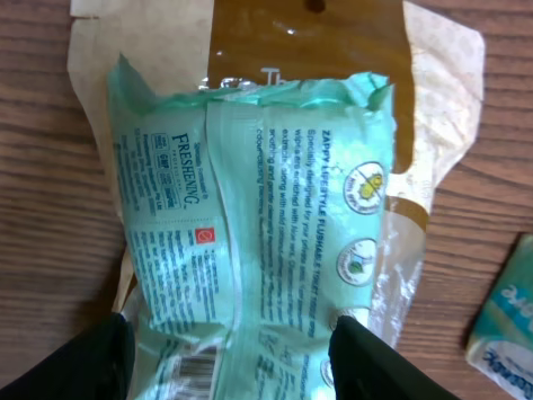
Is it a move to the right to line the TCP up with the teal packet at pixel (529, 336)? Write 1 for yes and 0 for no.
1

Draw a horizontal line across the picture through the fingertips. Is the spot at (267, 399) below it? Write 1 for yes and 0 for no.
1.

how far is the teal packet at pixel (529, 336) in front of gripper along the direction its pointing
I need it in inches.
Estimated 2.1 in.

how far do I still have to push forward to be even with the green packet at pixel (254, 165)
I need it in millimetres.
Roughly 10 mm.

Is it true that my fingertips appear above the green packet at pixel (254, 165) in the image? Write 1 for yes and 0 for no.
0.

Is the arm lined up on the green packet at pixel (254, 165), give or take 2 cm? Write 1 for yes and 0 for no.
0

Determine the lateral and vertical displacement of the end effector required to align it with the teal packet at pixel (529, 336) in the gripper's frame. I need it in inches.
Move the gripper 5.6 in right and 2.3 in down.

